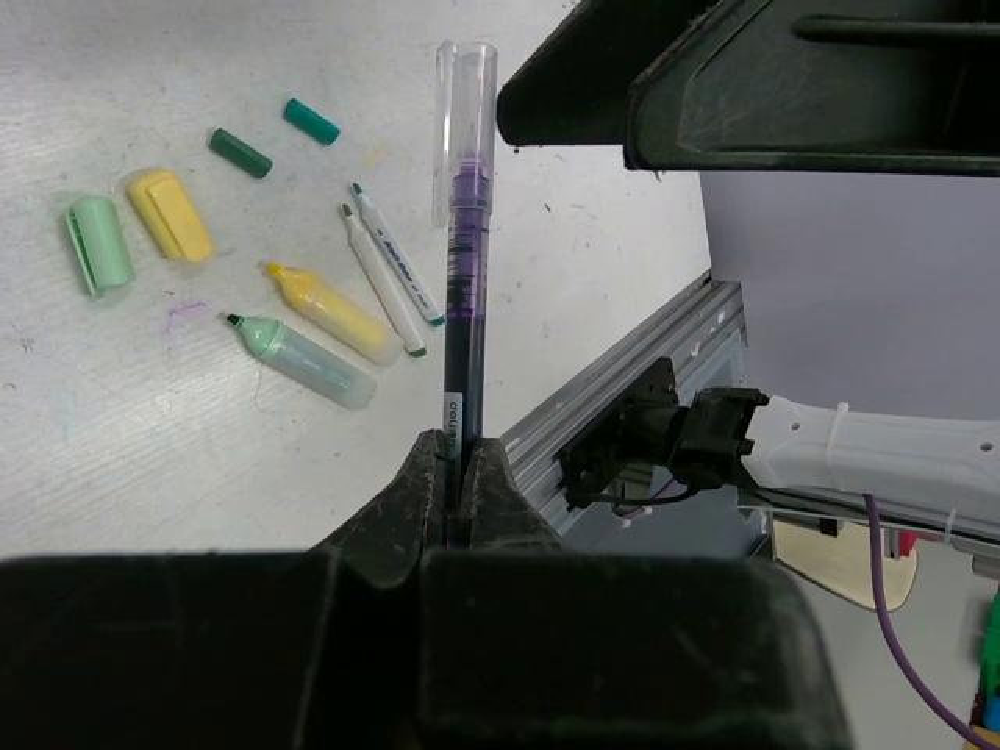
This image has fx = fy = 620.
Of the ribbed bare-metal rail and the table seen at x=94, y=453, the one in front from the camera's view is the table.
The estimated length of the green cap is 1.7 in.
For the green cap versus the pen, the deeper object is the green cap.
